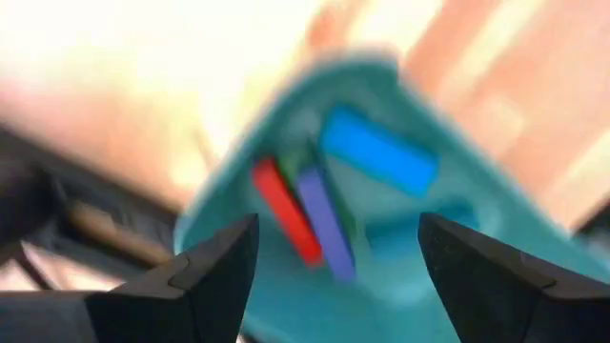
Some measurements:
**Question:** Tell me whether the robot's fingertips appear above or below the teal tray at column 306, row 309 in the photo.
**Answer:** Above

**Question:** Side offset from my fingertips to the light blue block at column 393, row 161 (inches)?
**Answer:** Right by 1.7 inches

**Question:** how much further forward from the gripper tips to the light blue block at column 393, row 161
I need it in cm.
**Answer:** 8.6 centimeters

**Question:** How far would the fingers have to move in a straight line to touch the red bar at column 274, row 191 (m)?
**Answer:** 0.092 meters

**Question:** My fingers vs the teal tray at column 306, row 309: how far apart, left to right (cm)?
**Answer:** Left by 1.1 centimeters

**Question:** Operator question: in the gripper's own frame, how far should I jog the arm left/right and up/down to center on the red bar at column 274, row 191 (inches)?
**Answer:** Left by 1.2 inches, then down by 0.8 inches

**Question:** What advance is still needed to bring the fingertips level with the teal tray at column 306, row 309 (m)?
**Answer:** 0.069 meters

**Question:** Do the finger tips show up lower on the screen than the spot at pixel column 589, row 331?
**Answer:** No

